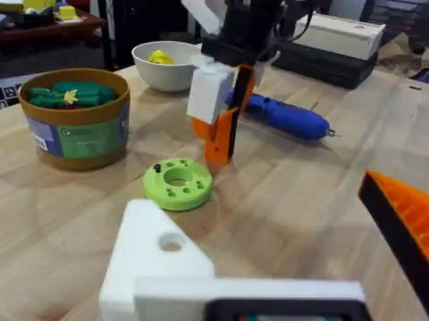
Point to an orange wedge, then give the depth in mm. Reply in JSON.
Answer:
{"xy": [420, 222], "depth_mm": 167}

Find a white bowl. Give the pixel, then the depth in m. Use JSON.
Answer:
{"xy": [166, 66], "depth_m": 0.598}

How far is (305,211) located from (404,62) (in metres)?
1.04

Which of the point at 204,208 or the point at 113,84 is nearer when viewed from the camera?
the point at 204,208

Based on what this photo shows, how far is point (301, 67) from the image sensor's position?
31.47 inches

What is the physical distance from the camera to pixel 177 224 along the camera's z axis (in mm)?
381

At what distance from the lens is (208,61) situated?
356 millimetres

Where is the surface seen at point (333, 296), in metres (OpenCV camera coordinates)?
(0.037, 0.043, 0.102)

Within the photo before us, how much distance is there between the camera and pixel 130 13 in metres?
2.01

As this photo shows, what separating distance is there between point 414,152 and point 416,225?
1.510 feet

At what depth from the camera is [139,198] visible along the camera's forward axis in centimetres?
41.1

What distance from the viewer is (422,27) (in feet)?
4.03

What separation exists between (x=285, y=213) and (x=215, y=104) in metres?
0.17

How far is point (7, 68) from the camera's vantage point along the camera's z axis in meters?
2.91

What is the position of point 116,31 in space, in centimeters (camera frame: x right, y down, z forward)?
(-66.2, -86.5, 218.6)

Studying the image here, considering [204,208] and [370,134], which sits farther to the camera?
[370,134]

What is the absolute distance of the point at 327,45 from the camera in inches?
30.97

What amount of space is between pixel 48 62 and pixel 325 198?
3306 mm

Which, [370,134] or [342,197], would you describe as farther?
[370,134]

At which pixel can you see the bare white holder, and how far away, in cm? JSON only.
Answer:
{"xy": [156, 258], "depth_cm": 12.6}
